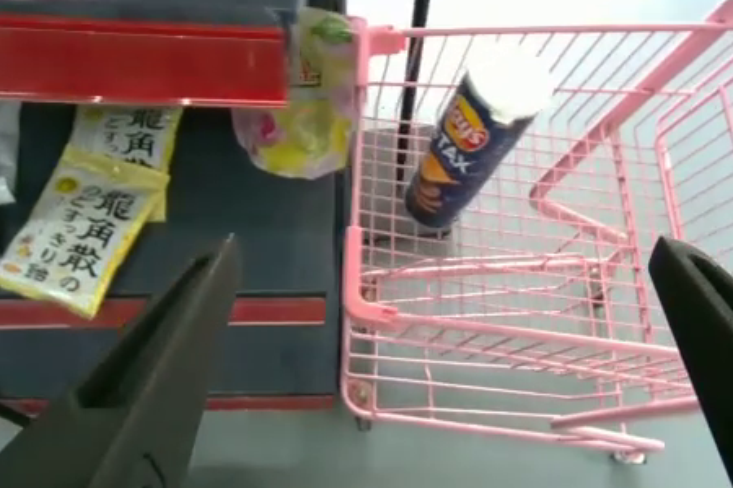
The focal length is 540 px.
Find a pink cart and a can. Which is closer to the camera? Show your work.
Pink cart: at (699, 166), depth ≈ 143.6 cm
Can: at (504, 93), depth ≈ 40.5 cm
Comparison: 40.5 < 143.6
Closer to the camera: can
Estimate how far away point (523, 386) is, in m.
1.159
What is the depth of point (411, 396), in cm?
111.9
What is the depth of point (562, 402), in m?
1.157
